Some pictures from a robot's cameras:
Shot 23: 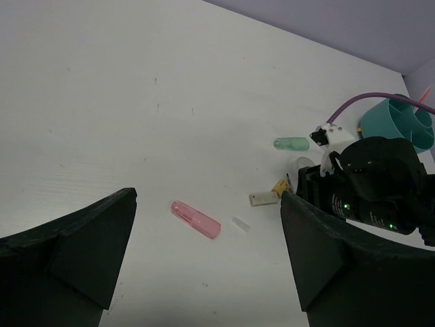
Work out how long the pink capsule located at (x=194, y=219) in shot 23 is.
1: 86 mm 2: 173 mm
1
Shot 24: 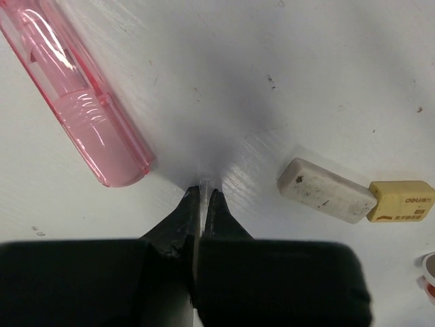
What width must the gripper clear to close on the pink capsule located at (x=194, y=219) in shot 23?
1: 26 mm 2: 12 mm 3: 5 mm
1
